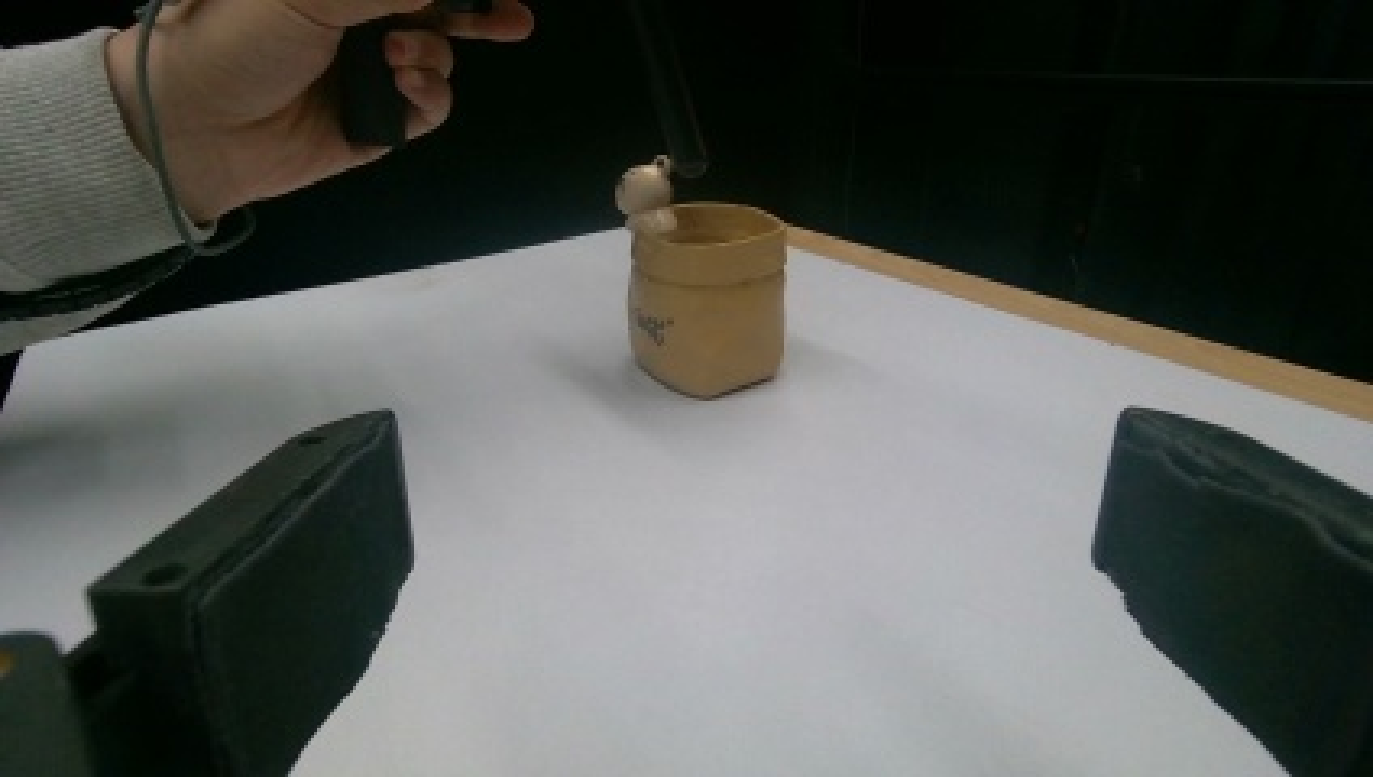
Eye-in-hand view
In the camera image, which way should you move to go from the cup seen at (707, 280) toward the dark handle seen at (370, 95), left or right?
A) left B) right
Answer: A
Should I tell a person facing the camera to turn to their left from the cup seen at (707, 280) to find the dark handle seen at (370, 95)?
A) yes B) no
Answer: B
